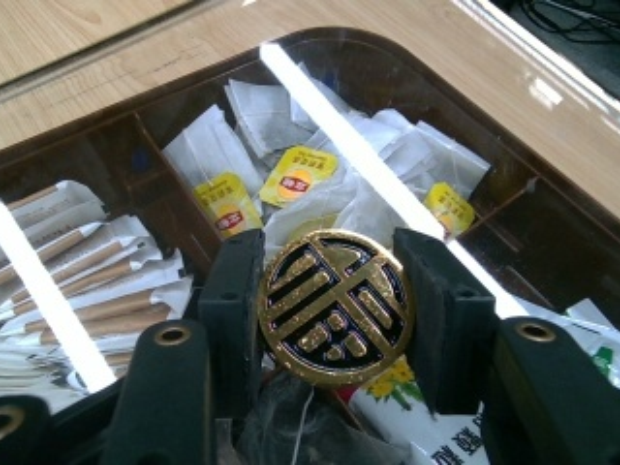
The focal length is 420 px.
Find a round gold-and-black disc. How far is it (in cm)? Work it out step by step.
Pixel: (336, 312)
Edges: (336, 231), (336, 384)
Apparent size = 384 - 231 = 153 px
Physical size: about 3.1 cm
Depth = focal length * physical size / apparent size = 420 * 3.1 / 153 = 8.5 cm
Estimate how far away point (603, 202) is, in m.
0.247
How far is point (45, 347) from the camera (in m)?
0.139
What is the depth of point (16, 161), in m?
0.165
